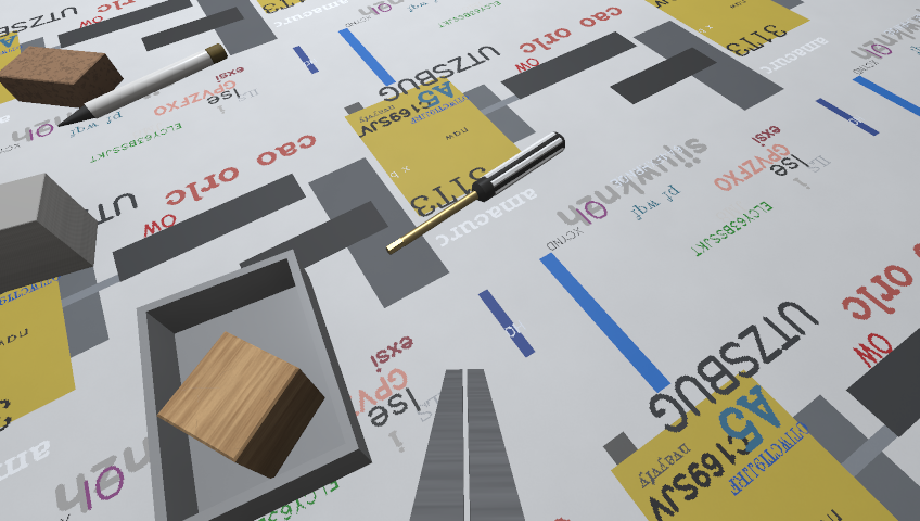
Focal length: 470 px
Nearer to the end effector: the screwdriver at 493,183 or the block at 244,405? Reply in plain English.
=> That would be the block.
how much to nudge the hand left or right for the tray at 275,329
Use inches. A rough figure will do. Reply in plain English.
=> That's 4 inches left.
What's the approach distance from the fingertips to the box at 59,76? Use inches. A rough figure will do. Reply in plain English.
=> About 11 inches along the axis.
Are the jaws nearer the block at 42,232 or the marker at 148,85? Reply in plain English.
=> The block is nearer.
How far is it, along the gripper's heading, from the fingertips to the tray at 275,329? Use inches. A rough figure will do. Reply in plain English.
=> Roughly 5 inches.
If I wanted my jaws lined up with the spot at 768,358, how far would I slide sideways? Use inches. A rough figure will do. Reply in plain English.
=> That's 6 inches right.
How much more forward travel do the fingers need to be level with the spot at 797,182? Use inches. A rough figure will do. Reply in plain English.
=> Looks like 8 inches.
